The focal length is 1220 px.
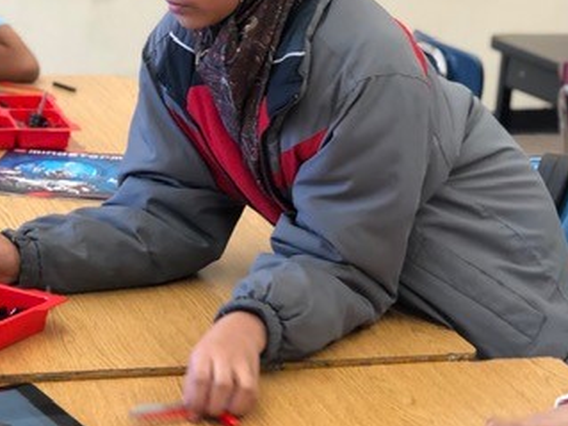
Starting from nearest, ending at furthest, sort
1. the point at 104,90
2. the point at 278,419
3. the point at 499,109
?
the point at 278,419
the point at 104,90
the point at 499,109

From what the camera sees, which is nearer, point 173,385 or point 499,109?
point 173,385

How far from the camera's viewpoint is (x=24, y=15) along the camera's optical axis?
4.37 meters

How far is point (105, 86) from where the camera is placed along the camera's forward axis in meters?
2.87

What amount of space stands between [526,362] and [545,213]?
0.30 m

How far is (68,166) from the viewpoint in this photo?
2.17 metres

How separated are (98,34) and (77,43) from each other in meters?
0.09

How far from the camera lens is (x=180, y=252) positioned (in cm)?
167

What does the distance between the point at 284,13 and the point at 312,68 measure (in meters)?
0.09

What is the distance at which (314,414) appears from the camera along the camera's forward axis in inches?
51.6

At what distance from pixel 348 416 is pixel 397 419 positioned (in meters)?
0.05

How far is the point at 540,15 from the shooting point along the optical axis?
5.25m

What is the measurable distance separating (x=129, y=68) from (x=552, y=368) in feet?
11.0

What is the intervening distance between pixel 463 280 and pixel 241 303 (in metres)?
0.36

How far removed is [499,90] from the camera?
3802mm

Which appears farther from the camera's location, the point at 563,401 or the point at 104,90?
the point at 104,90

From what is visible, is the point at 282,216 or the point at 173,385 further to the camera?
the point at 282,216

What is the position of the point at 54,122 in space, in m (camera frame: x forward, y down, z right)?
(2.36, -0.18, -0.45)

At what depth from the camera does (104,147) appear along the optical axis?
2343mm

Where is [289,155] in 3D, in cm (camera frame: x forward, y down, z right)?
(153, -7, 1)

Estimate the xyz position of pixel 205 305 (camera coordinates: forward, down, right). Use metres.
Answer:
(1.61, 0.12, -0.10)

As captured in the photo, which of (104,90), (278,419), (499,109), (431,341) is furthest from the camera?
(499,109)

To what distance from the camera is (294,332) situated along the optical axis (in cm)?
140
